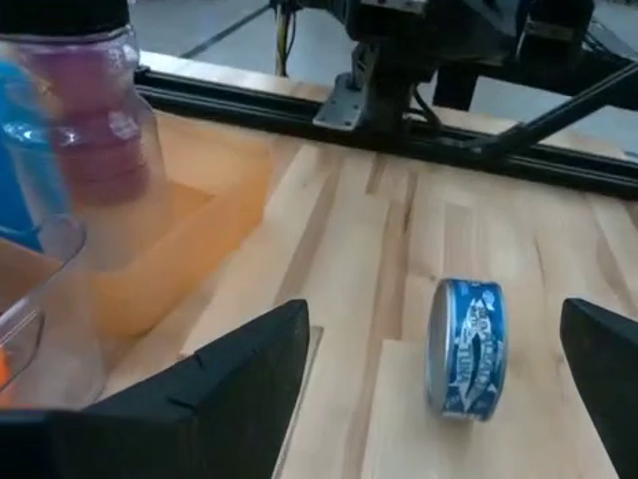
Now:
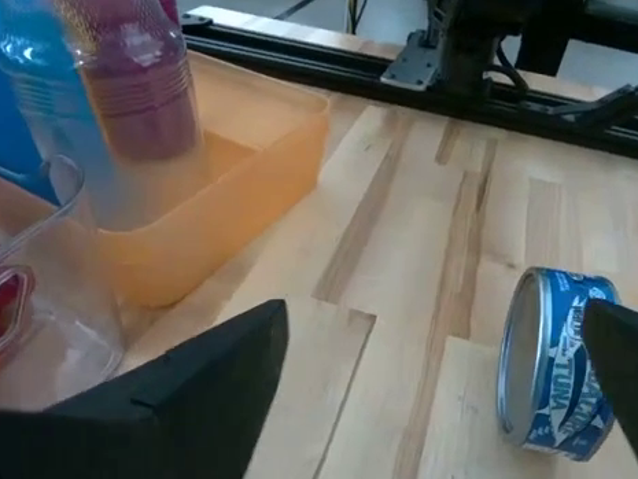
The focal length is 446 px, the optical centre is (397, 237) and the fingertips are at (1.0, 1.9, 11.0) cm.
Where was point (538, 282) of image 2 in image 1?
[446, 289]
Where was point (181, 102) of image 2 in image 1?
[152, 161]
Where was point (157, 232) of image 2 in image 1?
[133, 271]
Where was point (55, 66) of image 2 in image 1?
[50, 143]
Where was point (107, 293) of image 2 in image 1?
[94, 325]
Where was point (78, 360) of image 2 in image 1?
[64, 387]
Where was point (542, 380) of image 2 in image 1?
[451, 362]
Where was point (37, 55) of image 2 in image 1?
[36, 136]
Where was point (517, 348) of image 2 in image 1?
[436, 341]
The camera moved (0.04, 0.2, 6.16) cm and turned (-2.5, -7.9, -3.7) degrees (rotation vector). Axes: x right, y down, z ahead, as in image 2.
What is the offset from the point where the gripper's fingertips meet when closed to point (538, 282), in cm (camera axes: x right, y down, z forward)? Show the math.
In image 1: (446, 289)
Lens distortion: small
With the camera's turn undone = (446, 289) rotated by (2.5, 7.9, 3.7) degrees = (506, 276)
Disparity in x = 506 - 538 = -32 px
Pixels from centre = 506 - 397 = 109 px
Depth = (focal length × move right - pixels from centre × move ahead) / disparity = (446 × 0.04 - 109 × 6.16) / (-32) = (17.84 - 671.44) / (-32) = -653.6 / (-32) = 20.4 cm
Right of the camera = (x - centre x) × depth / focal length = (538 - 397) × 20.4 / 446 = 6.4 cm
Down from the camera = (y - centre y) × depth / focal length = (282 - 237) × 20.4 / 446 = 2.1 cm
Offset = (right, down, depth) - fingertips = (6.4, 2.1, 20.4) - (1.0, 1.9, 11.0) = (5.4, 0.2, 9.4) cm
Would closing now pinch that exact spot? no
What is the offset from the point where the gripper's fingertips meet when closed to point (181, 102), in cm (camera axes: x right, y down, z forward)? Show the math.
In image 1: (152, 161)
Lens distortion: small
With the camera's turn undone = (152, 161) rotated by (2.5, 7.9, 3.7) degrees = (231, 133)
Disparity in x = 231 - 181 = 50 px
Pixels from centre = 231 - 397 = -166 px
Depth = (focal length × move right - pixels from centre × move ahead) / disparity = (446 × 0.04 - (-166) × 6.16) / 50 = (17.84 - (-1022.56)) / 50 = 1040.4 / 50 = 20.8 cm
Right of the camera ≈ -10.2 cm
Down from the camera ≈ -6.4 cm
Offset = (right, down, depth) - fingertips = (-10.2, -6.4, 20.8) - (1.0, 1.9, 11.0) = (-11.2, -8.3, 9.8) cm
Would closing now pinch that exact spot? no
